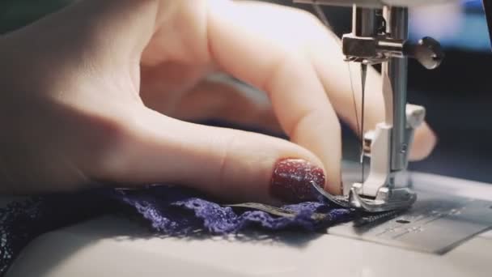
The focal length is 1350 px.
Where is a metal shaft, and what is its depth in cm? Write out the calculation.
Location: (397, 87)
Opposite edges: (396, 8), (397, 170)
Span in pixels = sqrt((397 - 396)^2 + (170 - 8)^2) = 162 px
Real span ≈ 4.6 cm
Depth = focal length * real span / span in pixels = 1350 * 4.6 / 162 = 38.3 cm
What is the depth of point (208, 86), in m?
0.470
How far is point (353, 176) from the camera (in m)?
0.443
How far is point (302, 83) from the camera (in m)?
0.426
